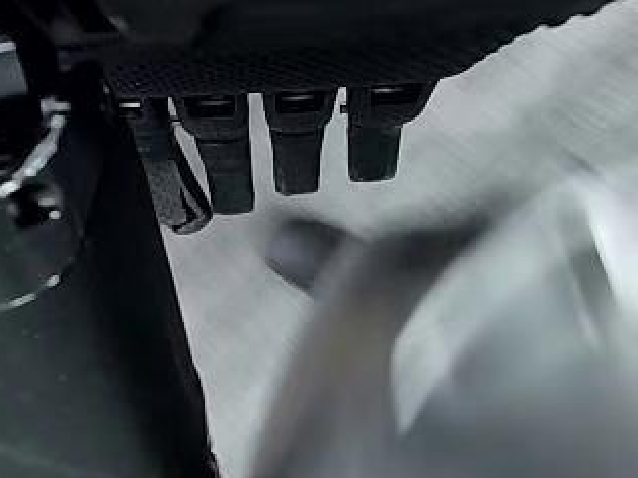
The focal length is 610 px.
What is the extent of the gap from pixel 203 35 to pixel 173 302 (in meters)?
0.03

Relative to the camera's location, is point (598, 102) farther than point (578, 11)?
Yes

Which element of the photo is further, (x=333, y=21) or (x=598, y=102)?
(x=598, y=102)

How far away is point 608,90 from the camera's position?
54.8 centimetres

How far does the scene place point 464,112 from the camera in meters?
0.57

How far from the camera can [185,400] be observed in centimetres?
7.3

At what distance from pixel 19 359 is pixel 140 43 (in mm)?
34

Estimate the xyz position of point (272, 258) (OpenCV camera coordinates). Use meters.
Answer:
(-0.047, 0.019, 0.595)

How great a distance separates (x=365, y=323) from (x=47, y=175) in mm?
112

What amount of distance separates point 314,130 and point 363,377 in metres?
0.06

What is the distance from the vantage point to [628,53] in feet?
1.80

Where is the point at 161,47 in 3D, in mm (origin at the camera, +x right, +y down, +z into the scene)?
(-16, -20, 62)

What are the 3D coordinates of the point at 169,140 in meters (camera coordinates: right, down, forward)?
(-0.033, -0.022, 0.131)

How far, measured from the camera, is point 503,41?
7.2 centimetres

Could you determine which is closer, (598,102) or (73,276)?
(73,276)

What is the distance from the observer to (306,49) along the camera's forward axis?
6.8 centimetres

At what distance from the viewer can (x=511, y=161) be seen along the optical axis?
0.56m

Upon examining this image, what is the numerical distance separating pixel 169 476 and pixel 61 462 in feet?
0.04

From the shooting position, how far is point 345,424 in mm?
129

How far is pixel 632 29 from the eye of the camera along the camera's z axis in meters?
0.55

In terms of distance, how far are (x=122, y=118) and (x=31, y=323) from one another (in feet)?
0.08
